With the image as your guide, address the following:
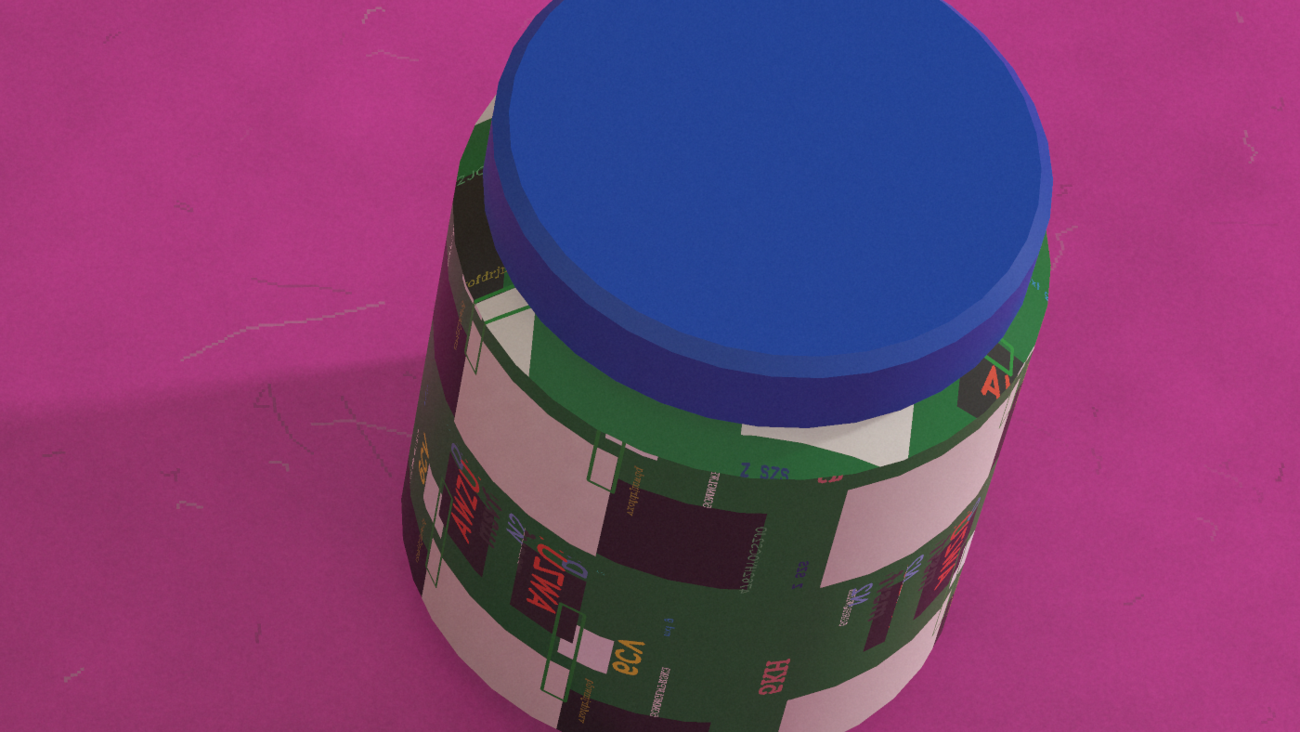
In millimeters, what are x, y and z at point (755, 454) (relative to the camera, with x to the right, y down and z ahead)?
(14, 12, 693)

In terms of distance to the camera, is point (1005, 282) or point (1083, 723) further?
point (1083, 723)

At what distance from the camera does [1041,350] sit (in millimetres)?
810

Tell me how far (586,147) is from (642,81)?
0.047 feet

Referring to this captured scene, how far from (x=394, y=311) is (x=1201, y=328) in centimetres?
12.5

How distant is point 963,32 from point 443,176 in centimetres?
12.3

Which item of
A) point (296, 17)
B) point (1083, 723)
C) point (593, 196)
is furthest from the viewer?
point (296, 17)

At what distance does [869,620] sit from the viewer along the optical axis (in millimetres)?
732

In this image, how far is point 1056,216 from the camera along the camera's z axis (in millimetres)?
827

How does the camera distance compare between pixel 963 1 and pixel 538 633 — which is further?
pixel 963 1

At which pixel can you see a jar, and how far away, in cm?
[724,358], 68.1 cm

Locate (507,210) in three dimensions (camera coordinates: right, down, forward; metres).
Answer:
(-0.019, -0.020, 0.694)

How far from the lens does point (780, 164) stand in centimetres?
70.0

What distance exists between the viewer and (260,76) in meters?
0.822

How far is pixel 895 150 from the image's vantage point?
2.311 feet

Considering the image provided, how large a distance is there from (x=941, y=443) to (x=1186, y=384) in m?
0.117

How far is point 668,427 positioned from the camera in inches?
27.29

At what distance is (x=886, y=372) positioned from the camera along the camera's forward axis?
0.686 metres
